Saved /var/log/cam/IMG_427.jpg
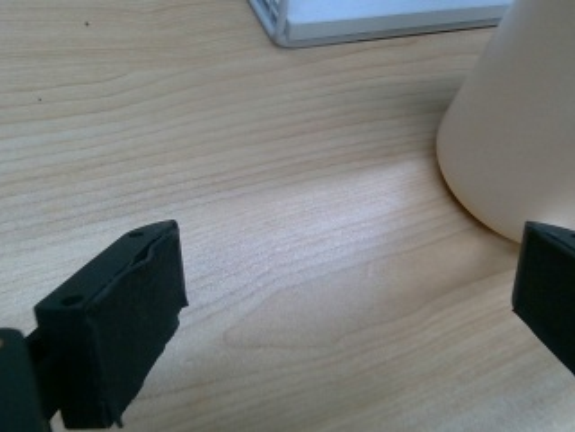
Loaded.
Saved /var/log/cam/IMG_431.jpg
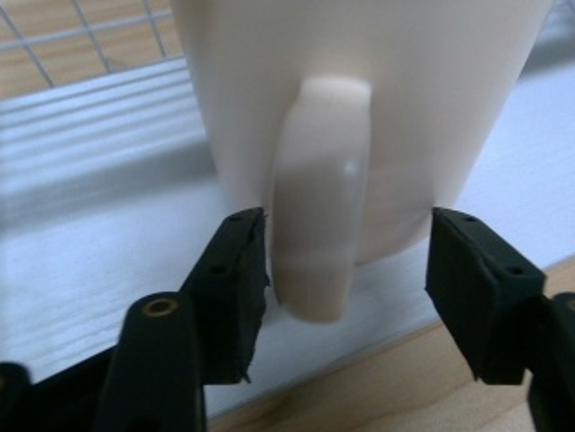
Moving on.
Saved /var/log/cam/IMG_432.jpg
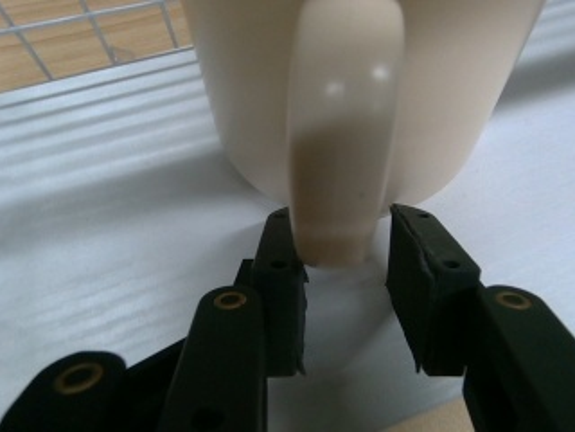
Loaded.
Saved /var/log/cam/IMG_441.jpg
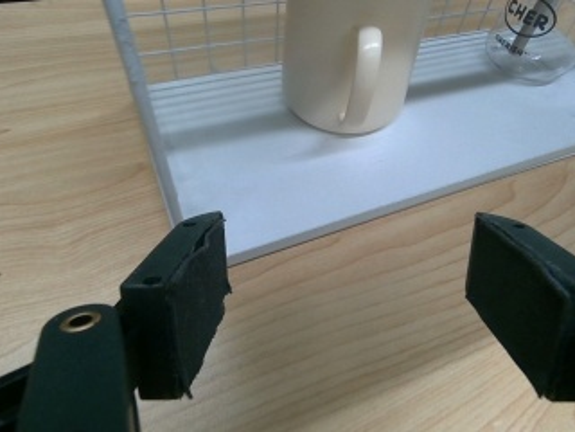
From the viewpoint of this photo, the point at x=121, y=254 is 8 inches away.
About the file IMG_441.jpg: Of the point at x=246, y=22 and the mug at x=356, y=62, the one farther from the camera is the point at x=246, y=22.
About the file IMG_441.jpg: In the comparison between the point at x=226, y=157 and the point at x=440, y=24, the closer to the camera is the point at x=226, y=157.
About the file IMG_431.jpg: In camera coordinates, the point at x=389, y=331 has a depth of 5 inches.
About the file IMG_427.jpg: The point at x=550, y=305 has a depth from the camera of 3 inches.
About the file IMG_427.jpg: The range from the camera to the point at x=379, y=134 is 7 inches.
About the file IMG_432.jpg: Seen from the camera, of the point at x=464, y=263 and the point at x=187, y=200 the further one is the point at x=187, y=200.
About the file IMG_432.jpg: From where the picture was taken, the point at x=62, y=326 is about 4 inches away.
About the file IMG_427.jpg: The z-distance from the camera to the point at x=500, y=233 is 6 inches.
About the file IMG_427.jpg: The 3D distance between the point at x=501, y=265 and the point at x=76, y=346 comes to 6 inches.
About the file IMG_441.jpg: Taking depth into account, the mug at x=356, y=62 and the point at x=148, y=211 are 6 inches apart.
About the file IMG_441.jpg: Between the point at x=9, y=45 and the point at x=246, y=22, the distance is 8 inches.
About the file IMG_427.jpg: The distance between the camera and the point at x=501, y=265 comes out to 6 inches.
